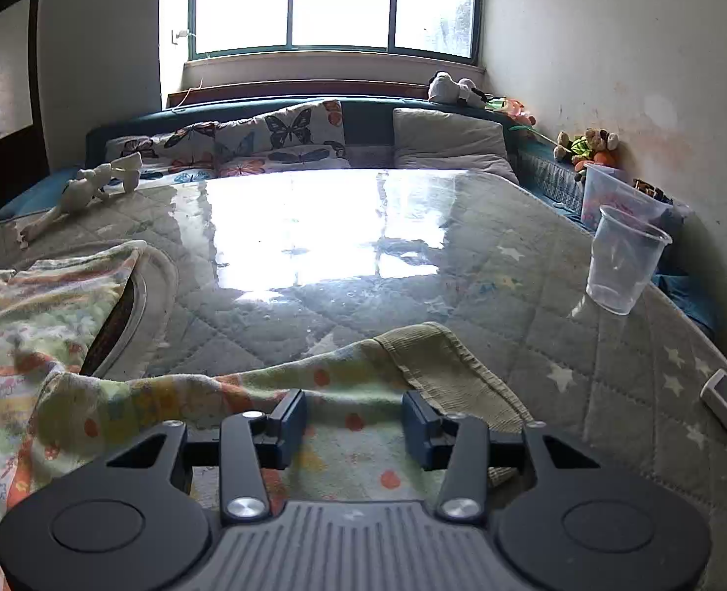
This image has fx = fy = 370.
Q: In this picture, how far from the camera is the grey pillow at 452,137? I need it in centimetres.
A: 165.4 centimetres
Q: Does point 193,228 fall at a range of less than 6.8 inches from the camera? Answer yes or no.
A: No
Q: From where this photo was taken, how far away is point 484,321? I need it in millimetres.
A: 239 millimetres
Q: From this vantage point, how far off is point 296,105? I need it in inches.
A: 59.8 inches
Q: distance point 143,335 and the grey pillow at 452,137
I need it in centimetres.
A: 175.4 centimetres
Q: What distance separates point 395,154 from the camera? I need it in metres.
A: 1.712 metres
